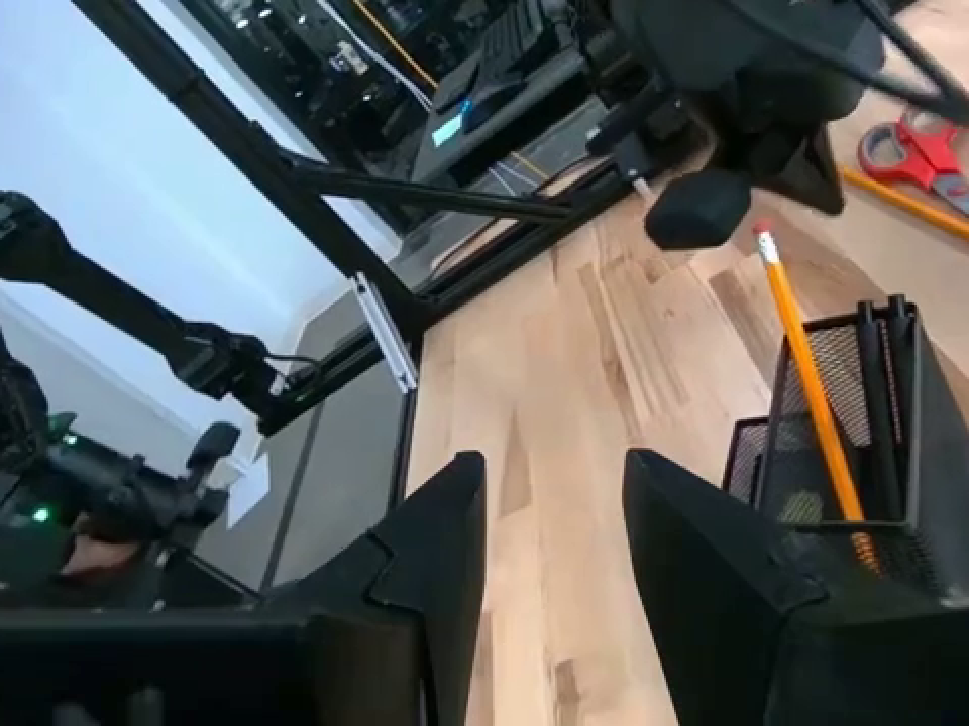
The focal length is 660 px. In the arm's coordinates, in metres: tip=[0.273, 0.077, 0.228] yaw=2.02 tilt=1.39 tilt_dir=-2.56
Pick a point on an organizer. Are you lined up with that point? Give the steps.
Organizer: pixel (903, 430)
Spot straight below the gripper: below the image
Gap right in the image: about 0.064 m
Gap up in the image: about 0.115 m
Image right, in the arm's axes = (cos(yaw), sin(yaw)) = (cos(2.02), sin(2.02)) = (-0.434, 0.901)
Image up, in the arm's axes = (-sin(yaw), cos(yaw)) = (-0.901, -0.434)
Move = gap right * image right + gap up * image up = 0.064 * (-0.434, 0.901) + 0.115 * (-0.901, -0.434) = (-0.131, 0.008) m
Goal = tip + move = (0.273, 0.077) + (-0.131, 0.008) = (0.142, 0.085) m
Length of the move = sqrt((-0.131)^2 + 0.008^2) = 0.131 m
Lined up (within 0.02 m)? 0.131 >= 0.02, so no
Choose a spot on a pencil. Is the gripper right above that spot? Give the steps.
Pencil: pixel (782, 291)
Spot straight below the gripper: below the image
Gap right in the image: about 0.057 m
Gap up in the image: about 0.182 m
Image right, in the arm's axes = (cos(yaw), sin(yaw)) = (cos(2.02), sin(2.02)) = (-0.434, 0.901)
Image up, in the arm's axes = (-sin(yaw), cos(yaw)) = (-0.901, -0.434)
Move = gap right * image right + gap up * image up = 0.057 * (-0.434, 0.901) + 0.182 * (-0.901, -0.434) = (-0.189, -0.028) m
Goal = tip + move = (0.273, 0.077) + (-0.189, -0.028) = (0.084, 0.049) m
Length of the move = sqrt((-0.189)^2 + (-0.028)^2) = 0.191 m
Lined up (within 0.02 m)? 0.191 >= 0.02, so no
